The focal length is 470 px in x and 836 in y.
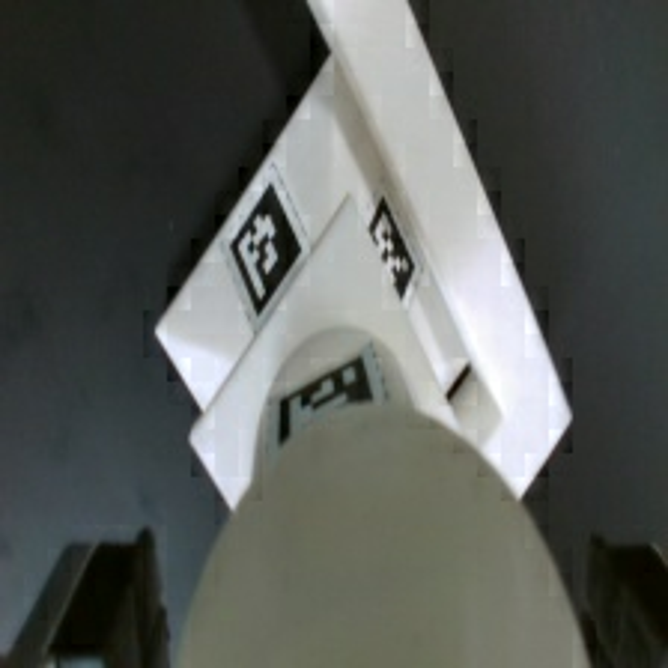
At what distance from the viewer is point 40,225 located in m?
0.17

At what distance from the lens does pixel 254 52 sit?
0.17 m

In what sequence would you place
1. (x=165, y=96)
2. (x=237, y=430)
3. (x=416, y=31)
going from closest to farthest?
(x=237, y=430) → (x=416, y=31) → (x=165, y=96)

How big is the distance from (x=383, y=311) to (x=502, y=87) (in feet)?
0.31

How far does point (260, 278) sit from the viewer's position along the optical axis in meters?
0.17

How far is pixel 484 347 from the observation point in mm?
169

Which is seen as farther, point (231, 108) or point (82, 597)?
point (231, 108)

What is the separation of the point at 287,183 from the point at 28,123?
0.298 ft

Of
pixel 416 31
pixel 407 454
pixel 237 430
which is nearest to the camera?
pixel 407 454

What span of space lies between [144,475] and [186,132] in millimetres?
78

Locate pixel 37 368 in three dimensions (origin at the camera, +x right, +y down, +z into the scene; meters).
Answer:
(-0.113, 0.008, 0.177)

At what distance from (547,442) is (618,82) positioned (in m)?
0.09

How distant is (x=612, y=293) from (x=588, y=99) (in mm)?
49

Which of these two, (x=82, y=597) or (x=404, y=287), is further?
(x=404, y=287)

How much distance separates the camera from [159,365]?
183 millimetres

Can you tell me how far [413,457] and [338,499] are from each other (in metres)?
0.01

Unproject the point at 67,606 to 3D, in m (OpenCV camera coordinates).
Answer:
(-0.041, 0.024, 0.071)

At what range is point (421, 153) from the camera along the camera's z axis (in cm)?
15.4

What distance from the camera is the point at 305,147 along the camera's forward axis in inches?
6.52

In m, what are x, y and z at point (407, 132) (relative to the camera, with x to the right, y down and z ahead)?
(0.022, -0.036, 0.152)

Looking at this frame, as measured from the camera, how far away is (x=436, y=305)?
18.2cm

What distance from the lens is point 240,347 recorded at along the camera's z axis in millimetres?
166

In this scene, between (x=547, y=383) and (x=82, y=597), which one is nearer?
(x=82, y=597)
